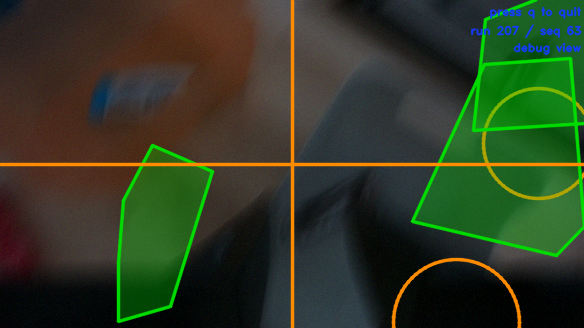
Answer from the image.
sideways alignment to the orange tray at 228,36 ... left: 6.8 cm
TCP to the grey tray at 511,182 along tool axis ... 8.0 cm
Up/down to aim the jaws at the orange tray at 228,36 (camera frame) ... up
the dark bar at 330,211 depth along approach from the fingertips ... 10.2 cm
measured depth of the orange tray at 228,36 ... 27.1 cm
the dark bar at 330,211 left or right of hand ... right
